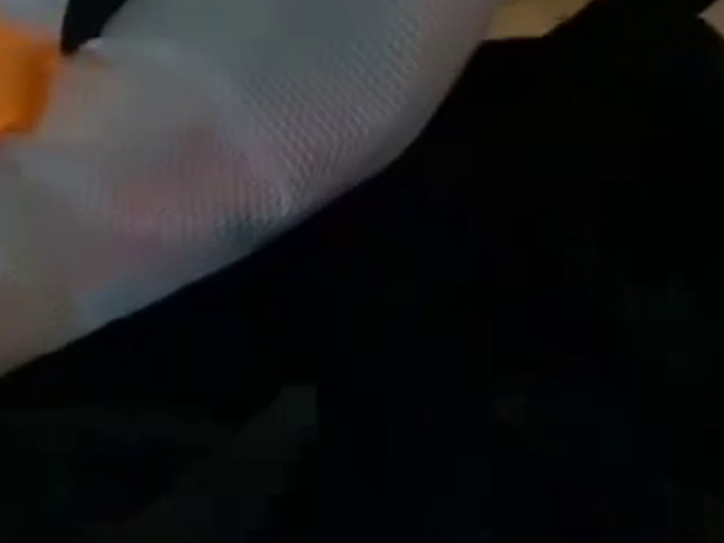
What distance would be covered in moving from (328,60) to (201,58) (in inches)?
1.49

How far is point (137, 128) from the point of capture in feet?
0.715

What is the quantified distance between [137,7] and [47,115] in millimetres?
43

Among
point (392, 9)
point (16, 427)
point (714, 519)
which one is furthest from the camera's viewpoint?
point (16, 427)

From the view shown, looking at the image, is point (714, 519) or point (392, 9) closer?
point (714, 519)

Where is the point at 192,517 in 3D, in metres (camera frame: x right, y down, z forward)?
(-0.016, 0.023, 0.064)

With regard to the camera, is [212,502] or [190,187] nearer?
[212,502]

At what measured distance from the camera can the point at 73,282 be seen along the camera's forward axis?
0.249 metres

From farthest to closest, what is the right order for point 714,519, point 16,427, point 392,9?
point 16,427 → point 392,9 → point 714,519

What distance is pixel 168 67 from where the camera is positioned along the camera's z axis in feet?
0.693

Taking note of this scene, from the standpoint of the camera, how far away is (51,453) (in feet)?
0.818

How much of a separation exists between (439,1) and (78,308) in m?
0.165

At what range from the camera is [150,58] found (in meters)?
0.210

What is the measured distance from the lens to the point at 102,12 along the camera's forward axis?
0.202 meters

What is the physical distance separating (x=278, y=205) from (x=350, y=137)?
0.032m

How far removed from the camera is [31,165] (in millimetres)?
218

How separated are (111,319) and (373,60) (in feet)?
0.458

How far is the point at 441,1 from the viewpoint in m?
0.208

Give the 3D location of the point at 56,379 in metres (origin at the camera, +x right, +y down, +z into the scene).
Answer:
(-0.121, 0.042, 0.272)

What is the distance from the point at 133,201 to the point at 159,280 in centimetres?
3.6

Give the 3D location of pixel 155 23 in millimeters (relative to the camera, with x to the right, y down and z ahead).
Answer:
(-60, -72, 206)

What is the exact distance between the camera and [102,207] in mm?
229
